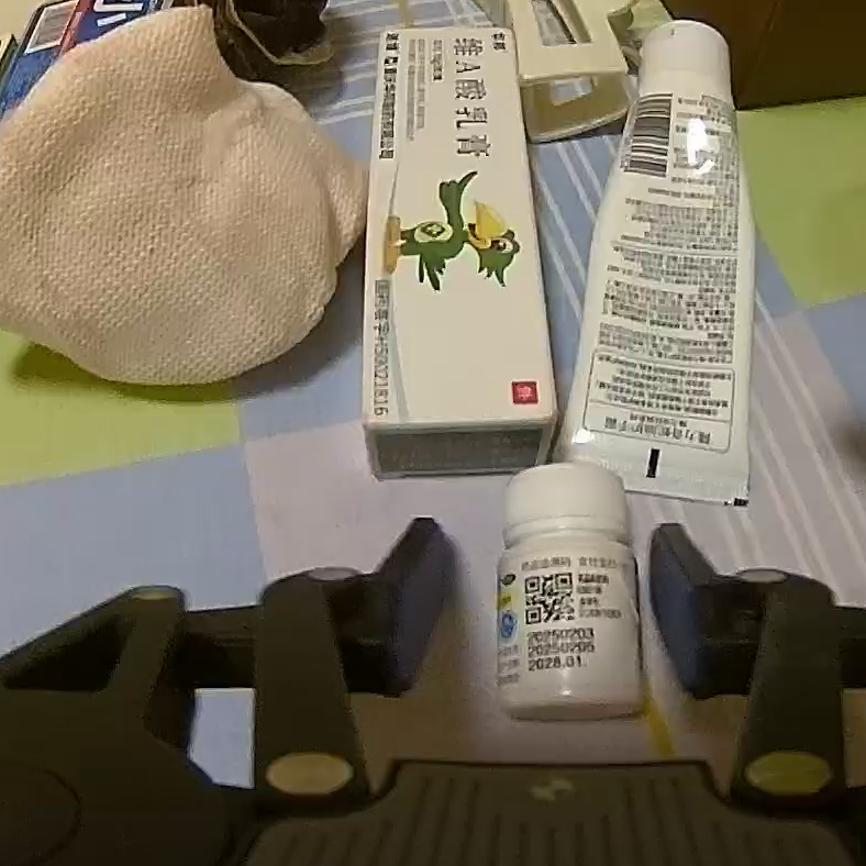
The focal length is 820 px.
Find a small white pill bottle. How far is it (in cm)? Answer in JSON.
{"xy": [569, 592], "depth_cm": 13.9}
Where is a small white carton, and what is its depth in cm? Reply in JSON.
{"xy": [459, 369], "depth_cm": 16.5}
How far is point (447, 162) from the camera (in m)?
0.194
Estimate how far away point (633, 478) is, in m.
0.184
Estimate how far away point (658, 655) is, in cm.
16.4
